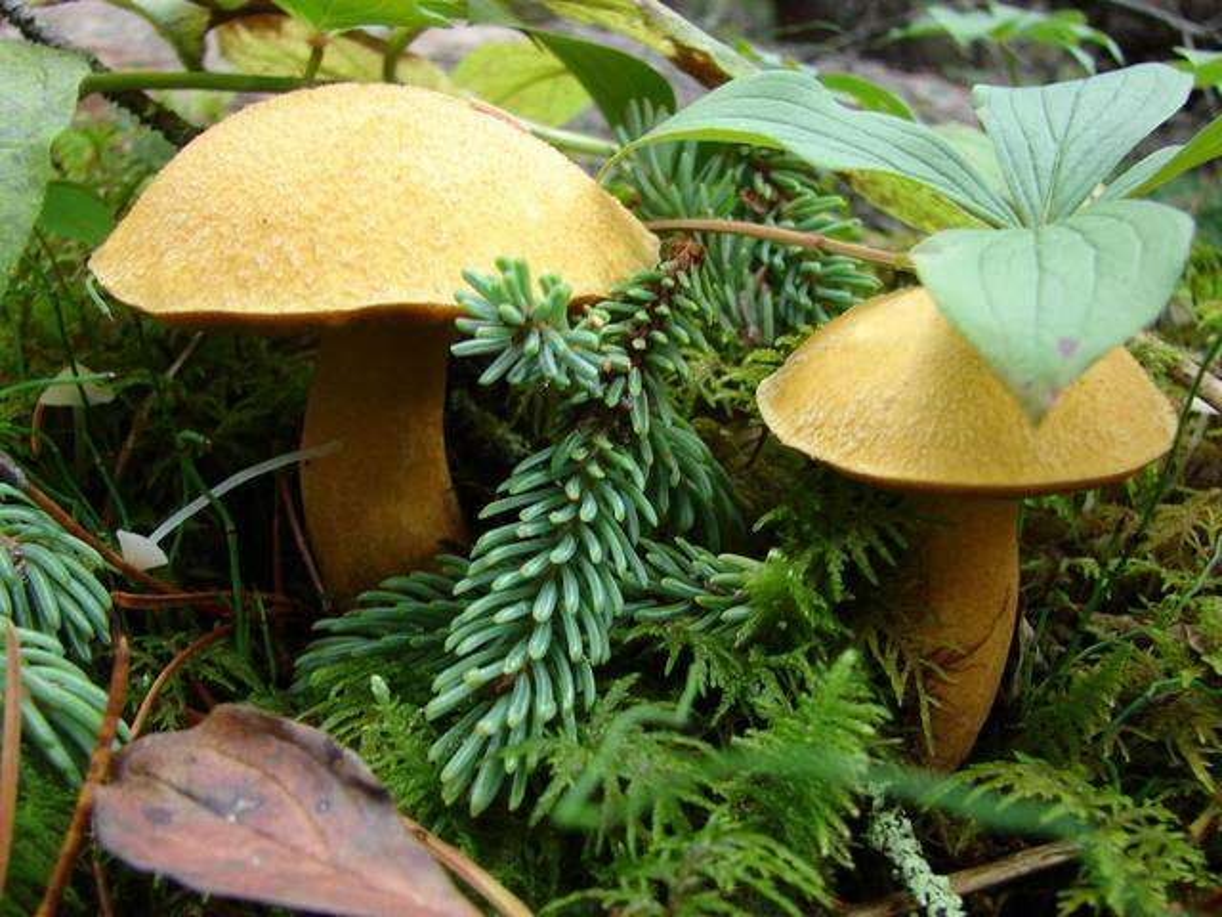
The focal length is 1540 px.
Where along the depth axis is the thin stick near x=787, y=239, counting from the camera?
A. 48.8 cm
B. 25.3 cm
B
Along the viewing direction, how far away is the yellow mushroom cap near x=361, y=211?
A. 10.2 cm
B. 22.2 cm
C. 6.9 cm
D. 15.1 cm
B
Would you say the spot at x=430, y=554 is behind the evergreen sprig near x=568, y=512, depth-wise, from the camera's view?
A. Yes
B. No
A
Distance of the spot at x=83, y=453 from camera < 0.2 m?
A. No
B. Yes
A
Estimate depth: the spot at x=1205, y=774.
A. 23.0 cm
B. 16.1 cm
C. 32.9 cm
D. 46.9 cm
A
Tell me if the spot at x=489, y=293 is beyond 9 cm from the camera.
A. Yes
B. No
A
